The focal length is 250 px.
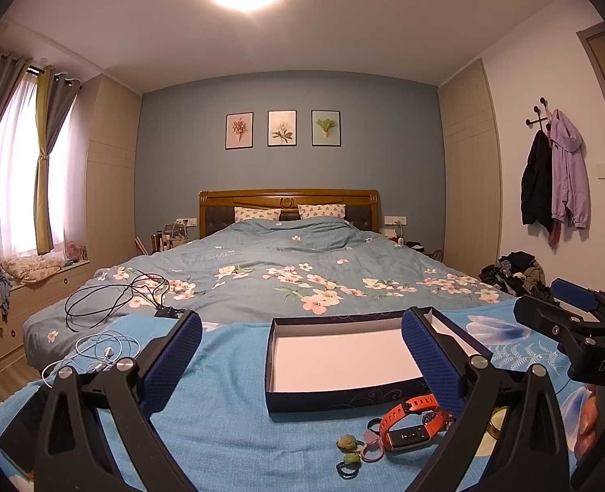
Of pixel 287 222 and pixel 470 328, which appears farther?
pixel 287 222

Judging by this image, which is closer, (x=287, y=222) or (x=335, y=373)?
(x=335, y=373)

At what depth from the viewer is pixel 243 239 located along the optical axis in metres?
1.753

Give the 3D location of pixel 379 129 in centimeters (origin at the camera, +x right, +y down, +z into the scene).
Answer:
(81.2, -122.9, 233.3)

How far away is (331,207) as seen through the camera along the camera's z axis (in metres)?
2.234

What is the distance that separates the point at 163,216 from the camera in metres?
2.471

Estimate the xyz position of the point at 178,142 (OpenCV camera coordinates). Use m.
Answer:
(-1.375, -1.141, 2.340)

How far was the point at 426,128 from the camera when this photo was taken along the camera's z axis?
2.319m

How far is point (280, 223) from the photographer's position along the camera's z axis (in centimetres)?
215.7

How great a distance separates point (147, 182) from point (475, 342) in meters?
3.079

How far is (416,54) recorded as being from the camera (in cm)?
167.4

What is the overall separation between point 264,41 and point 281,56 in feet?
1.039

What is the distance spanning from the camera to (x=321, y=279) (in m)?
0.956

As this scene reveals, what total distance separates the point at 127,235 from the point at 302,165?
2123mm

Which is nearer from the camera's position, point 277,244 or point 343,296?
point 343,296

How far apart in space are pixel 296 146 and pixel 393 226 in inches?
51.52

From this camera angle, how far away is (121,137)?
6.585ft
